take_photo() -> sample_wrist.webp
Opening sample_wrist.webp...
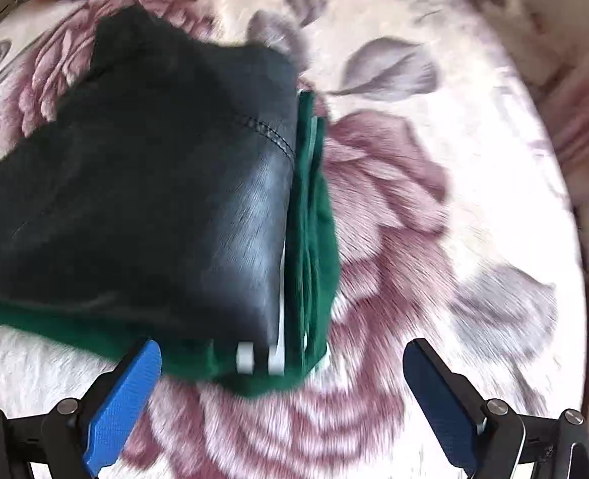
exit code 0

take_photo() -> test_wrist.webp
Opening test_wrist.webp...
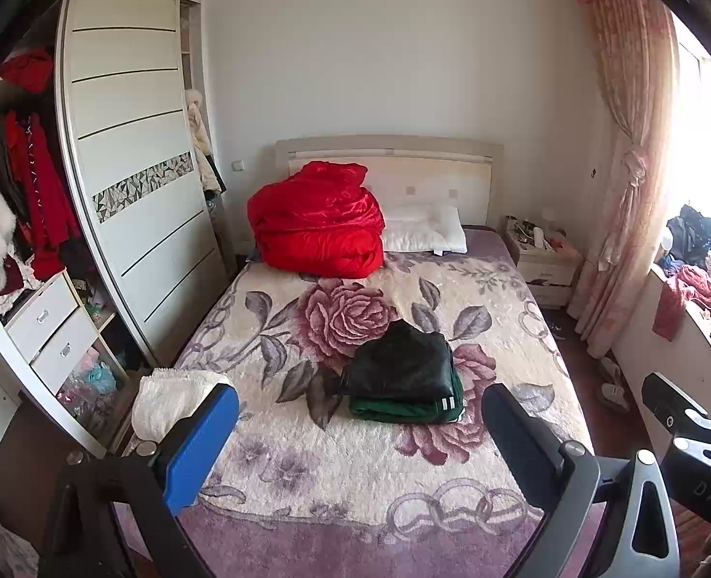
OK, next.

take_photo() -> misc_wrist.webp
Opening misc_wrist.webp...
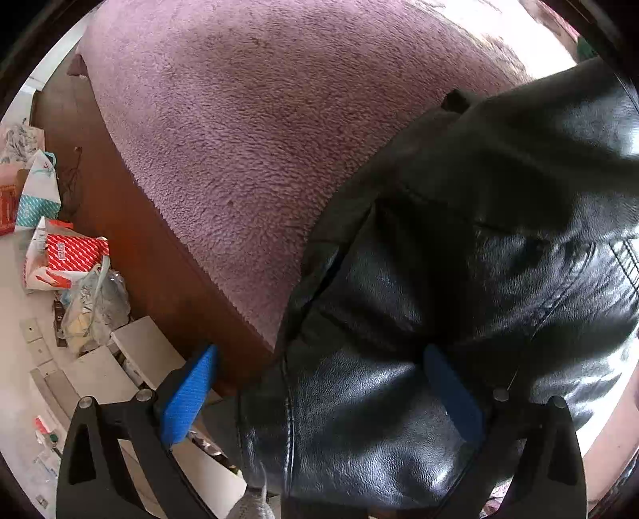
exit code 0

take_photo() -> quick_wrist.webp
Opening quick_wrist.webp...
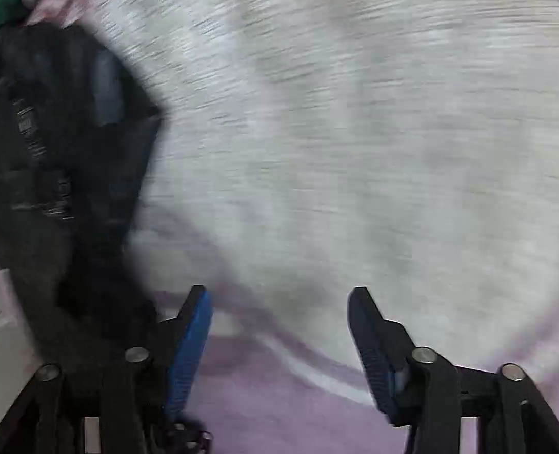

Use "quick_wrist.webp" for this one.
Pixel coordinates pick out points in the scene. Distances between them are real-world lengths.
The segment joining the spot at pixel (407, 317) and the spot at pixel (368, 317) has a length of 4.9cm.
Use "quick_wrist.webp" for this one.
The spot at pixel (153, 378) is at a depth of 7.1cm.
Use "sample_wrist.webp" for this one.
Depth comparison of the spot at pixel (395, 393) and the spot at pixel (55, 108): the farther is the spot at pixel (55, 108).
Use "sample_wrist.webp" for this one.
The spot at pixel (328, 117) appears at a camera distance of 41.1cm.
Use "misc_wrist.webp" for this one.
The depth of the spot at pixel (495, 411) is 5.4cm.
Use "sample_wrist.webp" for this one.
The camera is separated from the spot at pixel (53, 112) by 33.6cm.
